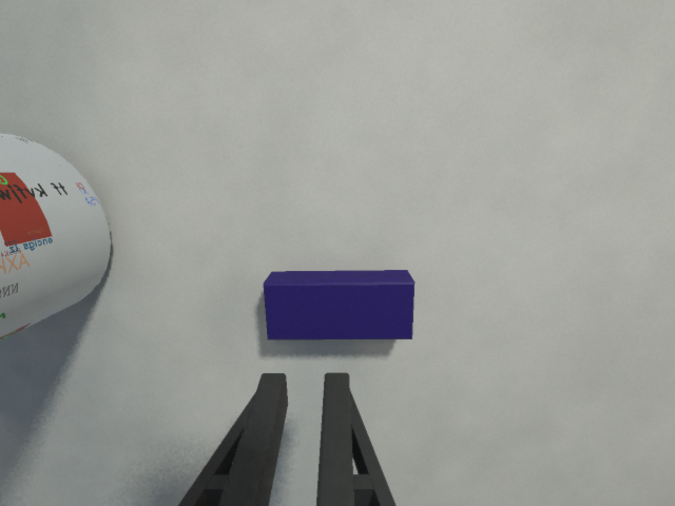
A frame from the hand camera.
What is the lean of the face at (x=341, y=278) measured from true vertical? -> 2 degrees
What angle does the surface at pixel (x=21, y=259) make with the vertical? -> 0 degrees
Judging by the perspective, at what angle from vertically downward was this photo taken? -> 14 degrees
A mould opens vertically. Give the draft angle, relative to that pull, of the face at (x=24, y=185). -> 0 degrees
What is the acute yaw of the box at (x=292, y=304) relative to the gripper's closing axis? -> 1 degree
